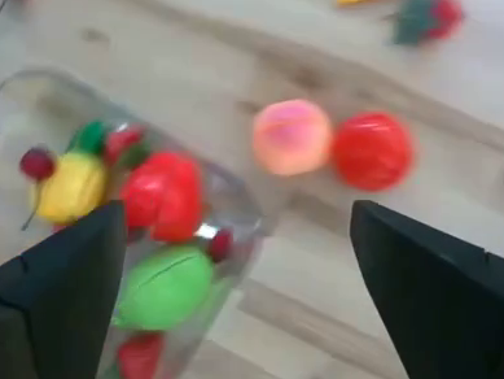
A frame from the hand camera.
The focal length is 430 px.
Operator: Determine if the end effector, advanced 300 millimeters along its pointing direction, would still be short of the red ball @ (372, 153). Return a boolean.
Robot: False
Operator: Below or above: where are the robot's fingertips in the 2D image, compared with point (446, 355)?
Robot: Above
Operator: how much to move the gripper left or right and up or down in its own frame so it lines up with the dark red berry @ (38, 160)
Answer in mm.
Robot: Left 126 millimeters / down 53 millimeters
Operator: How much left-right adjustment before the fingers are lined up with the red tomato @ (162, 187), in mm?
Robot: Left 42 millimeters
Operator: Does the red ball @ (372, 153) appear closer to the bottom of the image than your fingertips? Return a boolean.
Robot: False
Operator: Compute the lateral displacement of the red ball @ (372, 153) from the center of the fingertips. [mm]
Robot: Right 94 millimeters
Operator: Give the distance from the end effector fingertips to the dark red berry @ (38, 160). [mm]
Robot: About 215 millimeters
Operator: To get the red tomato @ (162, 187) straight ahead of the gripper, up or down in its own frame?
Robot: Down
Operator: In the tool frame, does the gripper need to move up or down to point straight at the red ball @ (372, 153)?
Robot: Down
